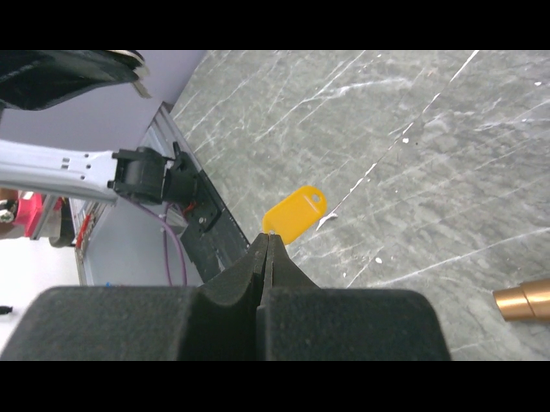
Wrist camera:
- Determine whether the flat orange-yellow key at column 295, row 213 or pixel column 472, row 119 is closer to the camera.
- the flat orange-yellow key at column 295, row 213
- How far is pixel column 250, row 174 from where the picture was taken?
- 0.475 meters
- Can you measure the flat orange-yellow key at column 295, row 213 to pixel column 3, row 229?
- 1.550 meters
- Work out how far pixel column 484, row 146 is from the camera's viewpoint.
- 0.277 meters
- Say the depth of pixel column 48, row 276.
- 2.468 meters
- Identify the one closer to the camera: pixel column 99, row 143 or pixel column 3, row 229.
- pixel column 99, row 143
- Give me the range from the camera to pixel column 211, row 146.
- 0.557 meters
